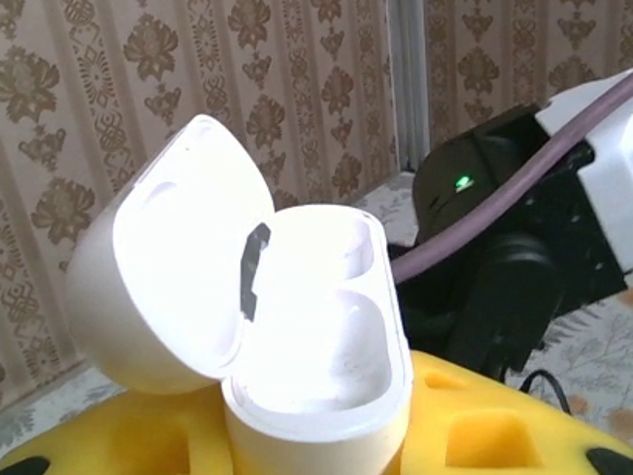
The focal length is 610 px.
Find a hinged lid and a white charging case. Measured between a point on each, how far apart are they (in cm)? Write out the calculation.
Hinged lid: pixel (163, 267), depth ≈ 6.5 cm
White charging case: pixel (307, 357), depth ≈ 7.2 cm
Gap across the image ≈ 2.0 cm
Depth gap = 7.2 - 6.5 = 0.7 cm
Total distance = √(gap across the image² + depth gap²) = √(2.0² + 0.7²) = 2.1 cm
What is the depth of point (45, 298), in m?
0.628
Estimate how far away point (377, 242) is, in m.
0.096
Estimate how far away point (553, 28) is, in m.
0.791
